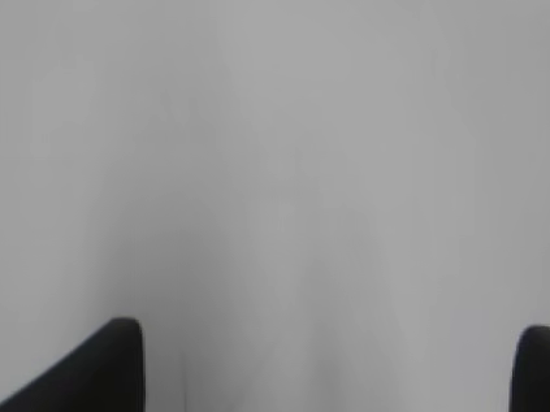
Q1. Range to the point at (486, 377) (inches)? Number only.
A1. 12.4

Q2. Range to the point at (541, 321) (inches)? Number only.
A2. 12.8

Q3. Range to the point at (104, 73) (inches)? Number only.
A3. 16.4

